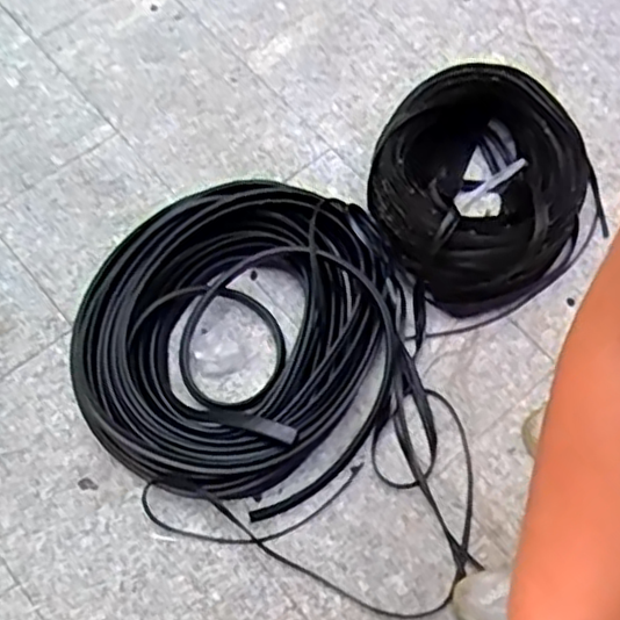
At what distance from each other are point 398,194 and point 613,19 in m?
0.805

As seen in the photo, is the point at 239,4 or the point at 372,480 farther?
the point at 239,4

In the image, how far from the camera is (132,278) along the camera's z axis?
1392 mm

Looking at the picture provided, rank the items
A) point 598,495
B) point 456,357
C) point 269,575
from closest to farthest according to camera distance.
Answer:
point 598,495 < point 269,575 < point 456,357

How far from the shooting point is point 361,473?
125.6cm

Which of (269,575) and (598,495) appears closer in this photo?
(598,495)

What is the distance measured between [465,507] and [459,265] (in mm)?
396

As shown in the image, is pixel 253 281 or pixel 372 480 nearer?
pixel 372 480

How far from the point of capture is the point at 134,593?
3.831 feet

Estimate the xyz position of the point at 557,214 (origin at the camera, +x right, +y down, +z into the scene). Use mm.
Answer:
(430, -166, 1348)

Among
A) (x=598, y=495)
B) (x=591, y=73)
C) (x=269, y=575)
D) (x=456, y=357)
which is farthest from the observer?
(x=591, y=73)

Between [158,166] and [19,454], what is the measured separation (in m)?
0.630

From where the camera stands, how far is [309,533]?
1217 mm

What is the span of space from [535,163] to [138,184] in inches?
30.54

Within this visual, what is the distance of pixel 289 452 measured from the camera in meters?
1.218

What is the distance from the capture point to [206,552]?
1193 mm

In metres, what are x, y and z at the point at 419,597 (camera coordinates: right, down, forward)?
(0.167, 0.436, 1.168)

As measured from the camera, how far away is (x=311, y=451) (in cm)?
124.7

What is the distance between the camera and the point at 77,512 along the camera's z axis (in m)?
1.229

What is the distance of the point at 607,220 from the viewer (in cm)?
151.4

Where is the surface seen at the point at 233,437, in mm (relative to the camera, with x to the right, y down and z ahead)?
(-120, 201, 1219)

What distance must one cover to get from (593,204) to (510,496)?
1.915 ft

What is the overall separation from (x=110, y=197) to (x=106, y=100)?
0.269 metres
